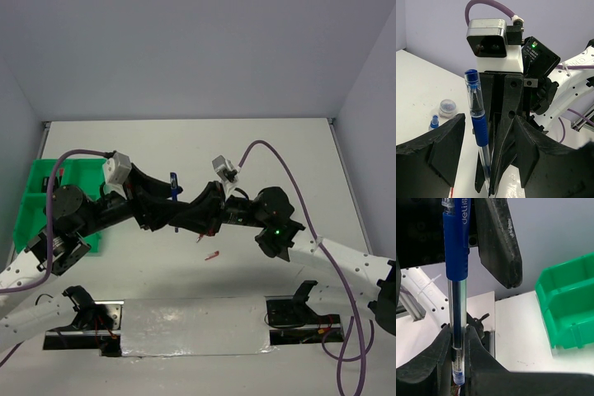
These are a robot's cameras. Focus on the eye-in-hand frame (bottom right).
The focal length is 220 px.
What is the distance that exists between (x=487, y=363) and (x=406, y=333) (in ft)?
2.46

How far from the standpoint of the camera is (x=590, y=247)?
69.6 cm

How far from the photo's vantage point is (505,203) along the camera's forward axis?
4.02 inches

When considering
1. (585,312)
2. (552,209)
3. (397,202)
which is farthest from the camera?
(552,209)

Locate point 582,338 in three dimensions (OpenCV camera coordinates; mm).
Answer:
(181, 86, 485)

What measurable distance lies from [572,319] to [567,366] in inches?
5.37

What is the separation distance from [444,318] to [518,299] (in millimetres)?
313

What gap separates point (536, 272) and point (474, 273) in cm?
20.3

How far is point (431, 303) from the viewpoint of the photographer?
464 mm

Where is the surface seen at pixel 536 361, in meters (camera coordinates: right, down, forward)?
(0.091, 0.145, 0.511)

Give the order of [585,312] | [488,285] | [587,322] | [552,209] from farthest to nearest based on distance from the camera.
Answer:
[488,285] → [552,209] → [585,312] → [587,322]

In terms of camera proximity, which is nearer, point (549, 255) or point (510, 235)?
point (510, 235)

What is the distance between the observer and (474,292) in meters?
0.79

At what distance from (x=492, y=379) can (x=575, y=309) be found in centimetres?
57.4

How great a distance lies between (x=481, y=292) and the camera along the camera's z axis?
790 millimetres

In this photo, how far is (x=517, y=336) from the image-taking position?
591 millimetres

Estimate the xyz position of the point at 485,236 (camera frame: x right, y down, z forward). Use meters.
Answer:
(-0.005, -0.031, 0.115)

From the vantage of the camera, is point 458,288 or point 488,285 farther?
point 488,285

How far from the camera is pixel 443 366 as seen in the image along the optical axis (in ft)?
0.27

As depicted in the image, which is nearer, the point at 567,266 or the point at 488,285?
the point at 567,266

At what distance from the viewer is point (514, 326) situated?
2.055ft

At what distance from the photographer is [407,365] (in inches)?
3.13

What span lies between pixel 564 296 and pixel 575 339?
0.373ft
